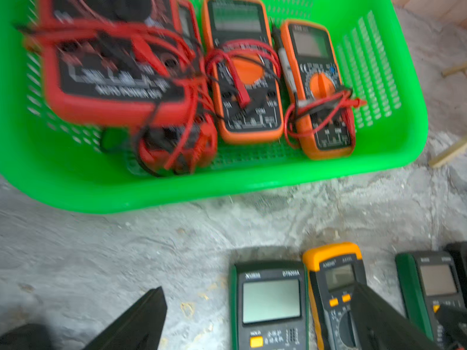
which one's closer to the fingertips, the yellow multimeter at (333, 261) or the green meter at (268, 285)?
The green meter.
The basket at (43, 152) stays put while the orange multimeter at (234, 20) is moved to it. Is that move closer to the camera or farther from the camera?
Closer.
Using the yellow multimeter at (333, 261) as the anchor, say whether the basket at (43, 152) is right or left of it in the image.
Left.
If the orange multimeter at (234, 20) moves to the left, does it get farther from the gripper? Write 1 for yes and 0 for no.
1
